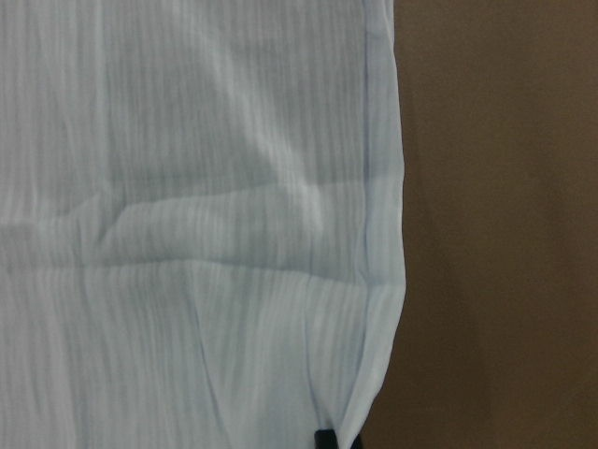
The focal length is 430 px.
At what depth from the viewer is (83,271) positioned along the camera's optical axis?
0.592 ft

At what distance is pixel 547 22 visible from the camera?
0.185 meters

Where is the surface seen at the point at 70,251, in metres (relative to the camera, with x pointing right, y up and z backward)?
(-0.097, -0.012, -0.181)

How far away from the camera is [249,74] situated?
0.615ft

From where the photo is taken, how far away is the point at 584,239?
17.7 centimetres

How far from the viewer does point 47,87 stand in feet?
0.620

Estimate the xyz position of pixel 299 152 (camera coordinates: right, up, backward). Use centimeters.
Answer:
(0.0, 3.0, -18.3)

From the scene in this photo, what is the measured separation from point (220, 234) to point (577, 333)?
5.95 inches

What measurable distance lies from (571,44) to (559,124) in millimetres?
36

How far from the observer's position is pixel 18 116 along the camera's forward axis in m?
0.188

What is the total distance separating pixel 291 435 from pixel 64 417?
94 mm

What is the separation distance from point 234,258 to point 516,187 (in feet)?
0.396

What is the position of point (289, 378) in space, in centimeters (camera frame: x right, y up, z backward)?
(-0.4, -6.2, -17.2)

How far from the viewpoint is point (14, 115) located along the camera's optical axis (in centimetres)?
18.8

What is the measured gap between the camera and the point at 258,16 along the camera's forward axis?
0.189 metres

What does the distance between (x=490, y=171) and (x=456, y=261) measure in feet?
0.132

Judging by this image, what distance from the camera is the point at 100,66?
0.189 metres

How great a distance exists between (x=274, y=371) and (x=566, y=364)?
0.385 feet
